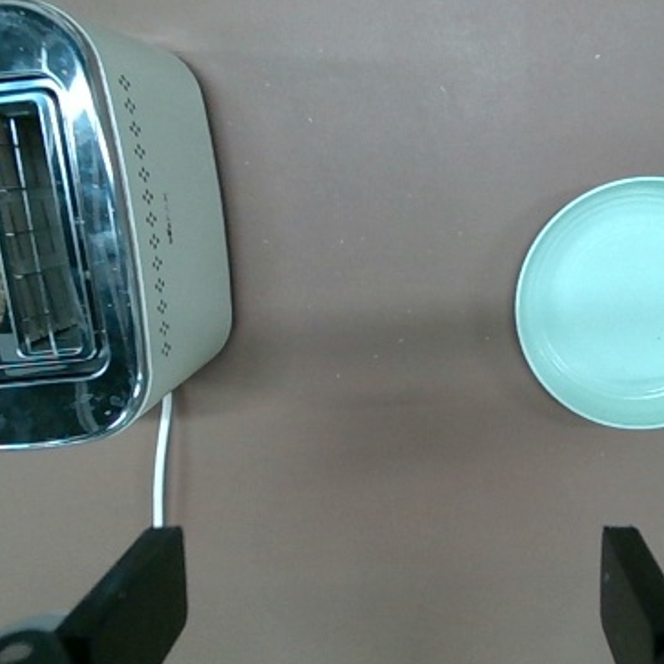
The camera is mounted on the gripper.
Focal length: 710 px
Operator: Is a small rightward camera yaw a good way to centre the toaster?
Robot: No.
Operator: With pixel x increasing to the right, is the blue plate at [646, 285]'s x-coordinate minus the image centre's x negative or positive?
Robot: Positive.
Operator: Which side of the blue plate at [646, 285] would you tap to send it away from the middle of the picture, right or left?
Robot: Left.
